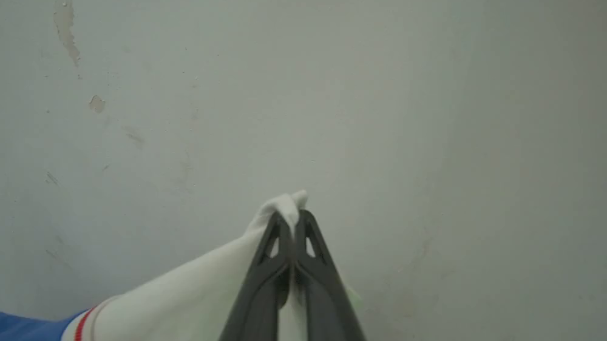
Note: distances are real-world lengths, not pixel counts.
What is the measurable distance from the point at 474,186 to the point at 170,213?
29.3 cm

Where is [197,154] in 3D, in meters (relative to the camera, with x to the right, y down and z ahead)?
(-0.103, -0.015, 0.289)

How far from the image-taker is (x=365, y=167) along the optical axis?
0.28m

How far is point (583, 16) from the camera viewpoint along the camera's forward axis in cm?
23.0

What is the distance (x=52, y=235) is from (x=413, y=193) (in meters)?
0.38

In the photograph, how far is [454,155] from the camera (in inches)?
10.94

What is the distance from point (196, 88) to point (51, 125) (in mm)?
157

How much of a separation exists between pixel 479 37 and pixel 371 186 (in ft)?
0.50

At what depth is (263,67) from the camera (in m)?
0.28

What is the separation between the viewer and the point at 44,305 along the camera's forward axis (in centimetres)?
32.2

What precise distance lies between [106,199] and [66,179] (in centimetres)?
4.7

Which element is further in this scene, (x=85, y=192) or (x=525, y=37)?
(x=85, y=192)

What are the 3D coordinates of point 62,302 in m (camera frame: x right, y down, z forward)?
(-0.274, 0.149, 0.319)

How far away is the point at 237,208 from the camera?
29.3 cm

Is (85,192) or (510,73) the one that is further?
(85,192)

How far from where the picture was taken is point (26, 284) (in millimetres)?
318

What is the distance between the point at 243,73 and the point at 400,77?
0.463 ft

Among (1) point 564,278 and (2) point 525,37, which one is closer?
(2) point 525,37

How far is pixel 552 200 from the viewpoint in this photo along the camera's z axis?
0.28 metres

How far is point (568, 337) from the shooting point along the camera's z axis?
0.30 metres

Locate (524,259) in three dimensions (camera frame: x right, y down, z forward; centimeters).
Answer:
(21.3, 8.6, 28.9)
